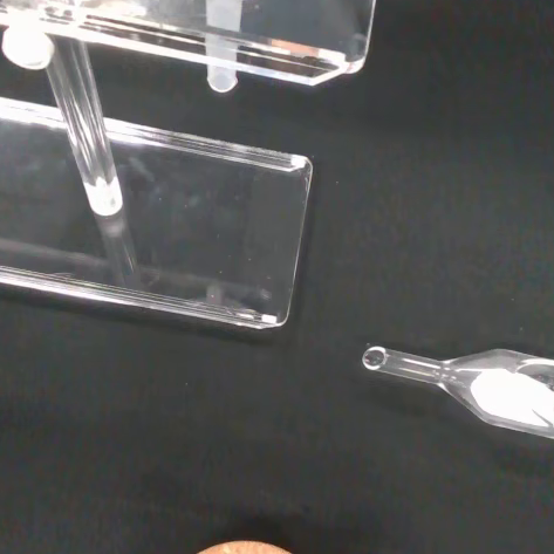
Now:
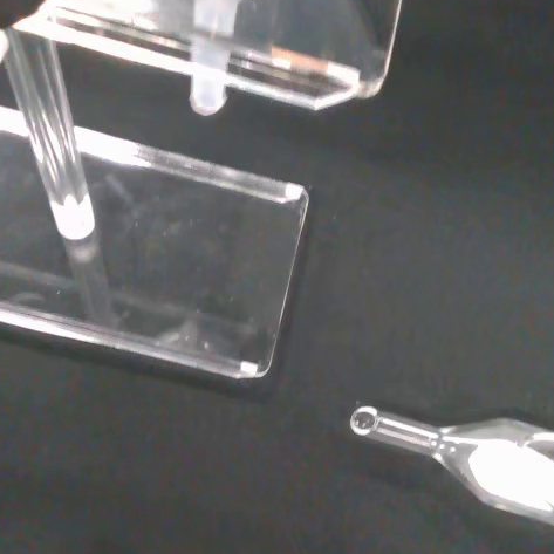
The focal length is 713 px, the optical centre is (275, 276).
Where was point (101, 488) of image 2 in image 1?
[148, 430]
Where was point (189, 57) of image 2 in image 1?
[204, 50]
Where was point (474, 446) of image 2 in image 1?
[476, 375]
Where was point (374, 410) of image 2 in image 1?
[383, 349]
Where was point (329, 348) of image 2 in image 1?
[339, 298]
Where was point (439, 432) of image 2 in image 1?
[442, 364]
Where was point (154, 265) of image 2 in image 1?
[177, 234]
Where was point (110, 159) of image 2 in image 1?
[132, 143]
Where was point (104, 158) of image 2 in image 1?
[126, 142]
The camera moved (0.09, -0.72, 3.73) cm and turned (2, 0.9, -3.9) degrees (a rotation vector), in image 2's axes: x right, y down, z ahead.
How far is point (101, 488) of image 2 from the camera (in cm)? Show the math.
In image 1: (148, 430)
Lens distortion: small
Corrected for the turn = (148, 430) rotated by (-2, -0.9, 3.9) degrees = (124, 447)
Disparity in y = 447 − 488 = -41 px
Pixels from centre = 447 − 276 = 171 px
Depth = (focal length × move down − pixels from centre × move ahead) ÷ disparity = (713 × (-0.72) − 171 × 3.73) ÷ (-41) = (-513.36 − 637.83) ÷ (-41) = -1151.19 ÷ (-41) = 28.1 cm
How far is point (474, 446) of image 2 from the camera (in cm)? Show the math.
In image 1: (476, 375)
Lens distortion: small
Corrected for the turn = (476, 375) rotated by (-2, -0.9, 3.9) degrees = (457, 413)
Disparity in y = 413 − 446 = -33 px
Pixels from centre = 413 − 276 = 137 px
Depth = (focal length × move down − pixels from centre × move ahead) ÷ disparity = (713 × (-0.72) − 137 × 3.73) ÷ (-33) = (-513.36 − 511.01) ÷ (-33) = -1024.37 ÷ (-33) = 31.0 cm
